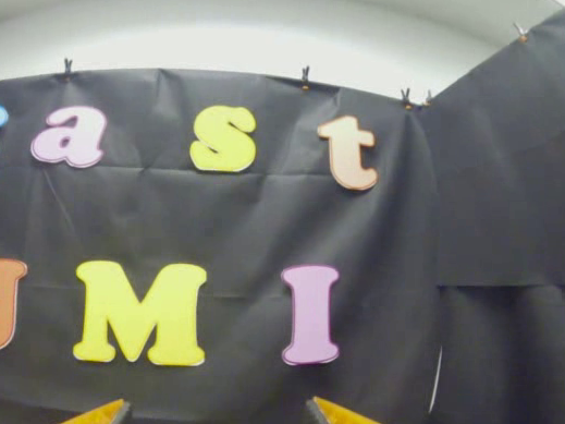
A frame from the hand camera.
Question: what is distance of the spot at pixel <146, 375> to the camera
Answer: 749 millimeters

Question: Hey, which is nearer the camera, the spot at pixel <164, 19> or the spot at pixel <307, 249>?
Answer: The spot at pixel <307, 249>

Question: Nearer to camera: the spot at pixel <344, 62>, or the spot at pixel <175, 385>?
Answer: The spot at pixel <175, 385>

